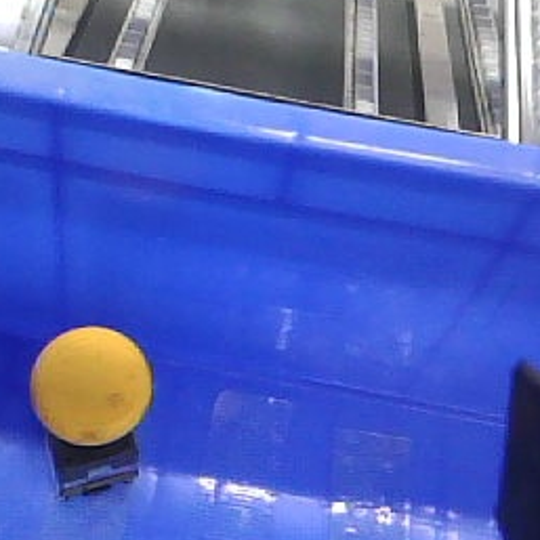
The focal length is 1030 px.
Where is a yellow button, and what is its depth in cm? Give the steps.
Pixel: (91, 377)
Edge pixels: (32, 385), (152, 385)
Apparent size = 152 − 32 = 120 px
Real size ≈ 3.8 cm
Distance = focal length × real size ÷ apparent size = 1030 × 3.8 ÷ 120 = 32.6 cm
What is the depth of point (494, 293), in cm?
33.7
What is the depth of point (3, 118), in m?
0.302
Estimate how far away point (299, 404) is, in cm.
41.2
